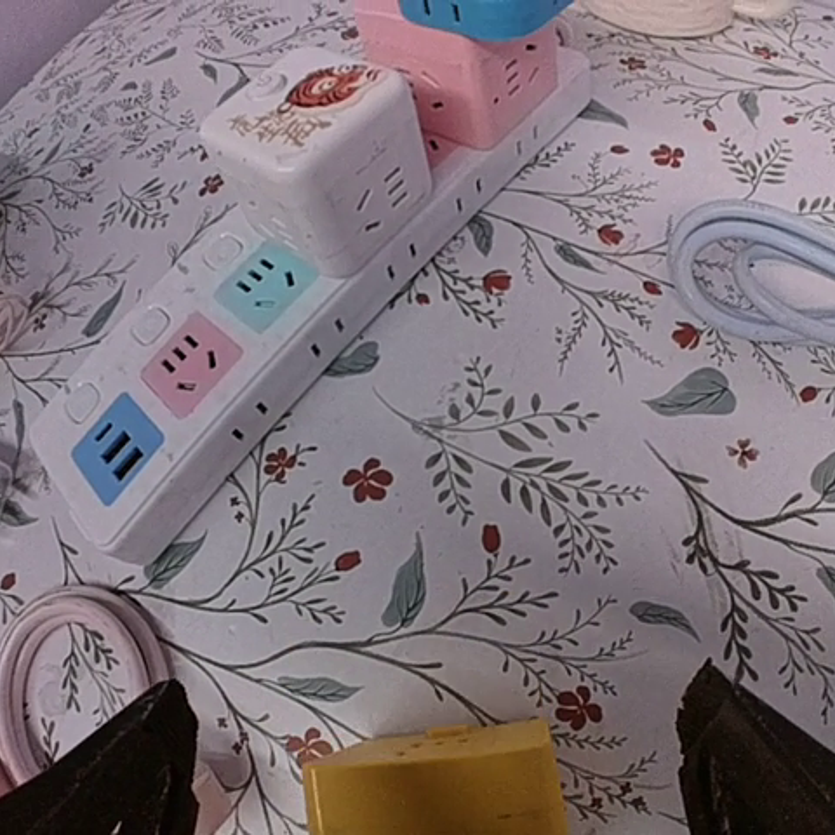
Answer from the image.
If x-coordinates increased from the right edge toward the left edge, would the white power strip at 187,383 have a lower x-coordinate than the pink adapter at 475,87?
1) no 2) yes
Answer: 1)
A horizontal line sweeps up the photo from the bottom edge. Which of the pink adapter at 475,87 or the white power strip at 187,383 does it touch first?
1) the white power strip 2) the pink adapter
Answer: 1)
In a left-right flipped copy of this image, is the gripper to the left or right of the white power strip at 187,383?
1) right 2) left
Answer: 2)
